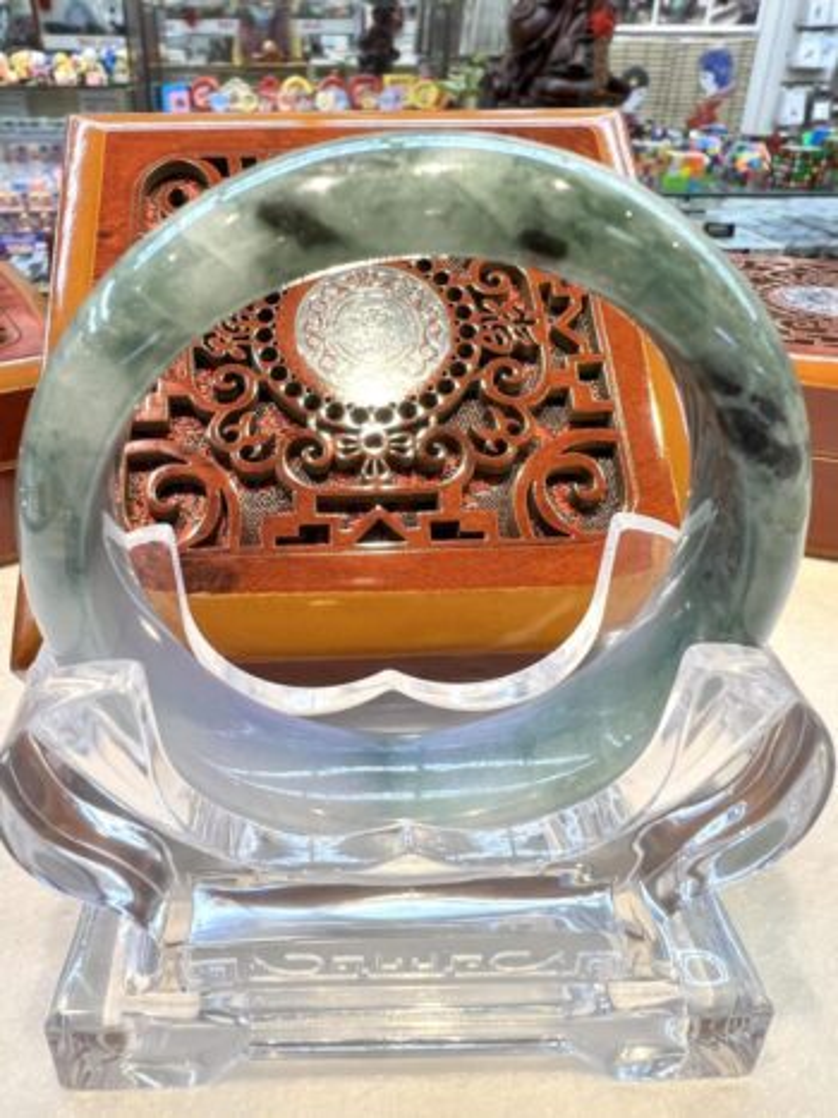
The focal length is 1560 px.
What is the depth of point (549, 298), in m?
0.215
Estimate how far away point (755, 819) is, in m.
0.152
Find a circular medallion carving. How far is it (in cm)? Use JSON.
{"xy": [372, 333], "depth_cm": 20.8}
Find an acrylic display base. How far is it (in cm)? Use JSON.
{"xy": [413, 987], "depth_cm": 16.1}
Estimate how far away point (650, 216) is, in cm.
14.2
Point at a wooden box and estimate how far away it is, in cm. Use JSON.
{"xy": [379, 472], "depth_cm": 20.1}
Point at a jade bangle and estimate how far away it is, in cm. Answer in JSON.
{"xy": [422, 221], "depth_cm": 14.1}
